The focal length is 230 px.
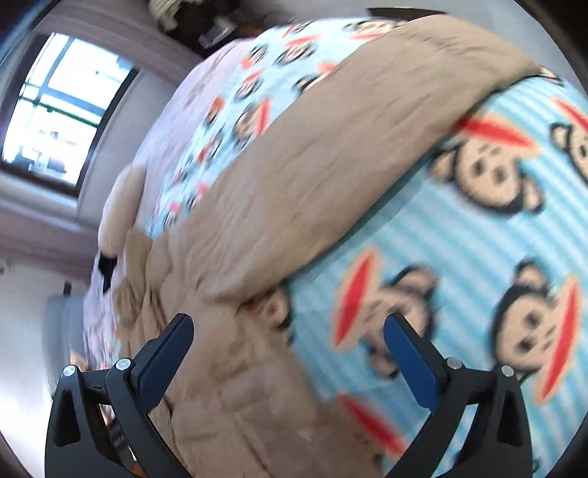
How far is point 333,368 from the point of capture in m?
0.158

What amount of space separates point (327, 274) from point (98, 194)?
2136mm

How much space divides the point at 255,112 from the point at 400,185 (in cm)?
24.5

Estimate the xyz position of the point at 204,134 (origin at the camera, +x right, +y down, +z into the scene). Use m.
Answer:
(-0.175, -0.243, 0.405)

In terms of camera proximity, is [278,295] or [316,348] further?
[278,295]

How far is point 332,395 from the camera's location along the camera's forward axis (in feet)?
0.497

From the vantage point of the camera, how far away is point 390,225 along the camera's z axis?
0.485 ft

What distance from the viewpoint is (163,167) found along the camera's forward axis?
0.558 metres

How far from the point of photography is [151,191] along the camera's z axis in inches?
22.83

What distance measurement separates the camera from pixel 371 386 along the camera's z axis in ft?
0.441

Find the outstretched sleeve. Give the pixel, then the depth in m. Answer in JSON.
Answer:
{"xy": [349, 146], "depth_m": 0.157}

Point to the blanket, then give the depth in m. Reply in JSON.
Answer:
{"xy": [459, 257], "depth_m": 0.112}

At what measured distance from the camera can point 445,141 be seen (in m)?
0.122

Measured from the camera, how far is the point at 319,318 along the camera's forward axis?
179 mm

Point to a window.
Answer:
[66, 107]

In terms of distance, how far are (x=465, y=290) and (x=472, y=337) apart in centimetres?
3.0

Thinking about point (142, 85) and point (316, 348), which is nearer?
point (316, 348)

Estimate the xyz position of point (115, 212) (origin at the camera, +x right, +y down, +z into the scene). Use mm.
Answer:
(-592, -134, 605)

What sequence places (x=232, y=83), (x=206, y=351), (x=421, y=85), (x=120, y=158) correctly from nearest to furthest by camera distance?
(x=421, y=85), (x=206, y=351), (x=232, y=83), (x=120, y=158)

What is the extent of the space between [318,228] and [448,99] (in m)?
0.148
